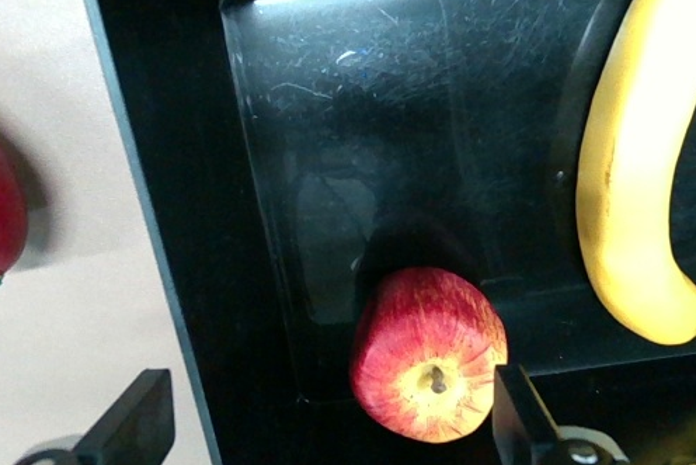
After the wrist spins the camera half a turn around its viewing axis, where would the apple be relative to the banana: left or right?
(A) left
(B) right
(B) right
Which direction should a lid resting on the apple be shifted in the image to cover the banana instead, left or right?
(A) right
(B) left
(A) right
